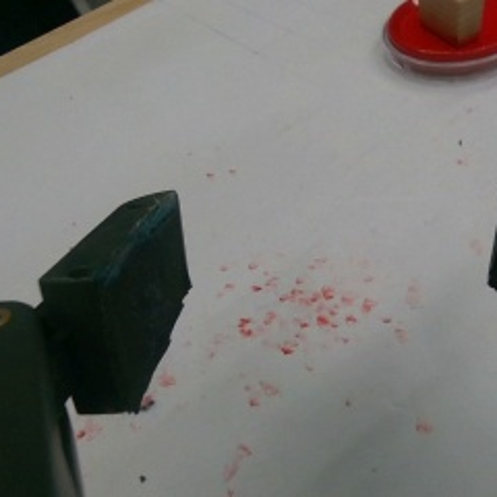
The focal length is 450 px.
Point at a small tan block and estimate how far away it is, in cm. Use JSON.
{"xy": [454, 25], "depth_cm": 22.7}
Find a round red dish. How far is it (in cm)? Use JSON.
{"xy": [421, 52], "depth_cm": 23.2}
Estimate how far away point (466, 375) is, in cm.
14.5
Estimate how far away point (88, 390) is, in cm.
7.8
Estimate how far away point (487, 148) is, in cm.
20.4
